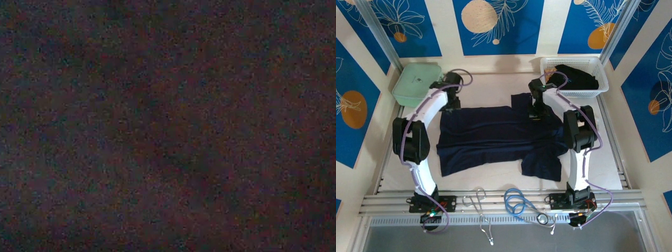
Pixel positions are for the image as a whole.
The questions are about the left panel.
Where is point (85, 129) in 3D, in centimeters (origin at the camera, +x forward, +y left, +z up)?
(11.4, 1.8, -0.1)

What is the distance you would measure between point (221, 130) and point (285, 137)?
0.047ft

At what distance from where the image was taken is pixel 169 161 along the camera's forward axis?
0.11 m

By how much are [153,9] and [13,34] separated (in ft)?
0.10

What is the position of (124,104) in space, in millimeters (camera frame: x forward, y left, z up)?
(112, 9, 4)

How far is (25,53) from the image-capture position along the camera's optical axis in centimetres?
11.2

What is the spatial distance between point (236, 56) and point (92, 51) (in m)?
0.03

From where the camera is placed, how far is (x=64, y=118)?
115 mm

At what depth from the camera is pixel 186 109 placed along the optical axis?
0.11 m

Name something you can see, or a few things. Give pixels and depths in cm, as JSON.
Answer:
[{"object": "navy cloth", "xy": [229, 129], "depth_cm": 10.9}]

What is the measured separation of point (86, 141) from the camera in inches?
4.54

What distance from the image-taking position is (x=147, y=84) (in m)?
0.11

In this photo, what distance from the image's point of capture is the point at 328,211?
0.11 metres

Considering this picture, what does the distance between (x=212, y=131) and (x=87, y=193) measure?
0.109 ft

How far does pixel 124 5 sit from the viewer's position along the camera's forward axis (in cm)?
10.7
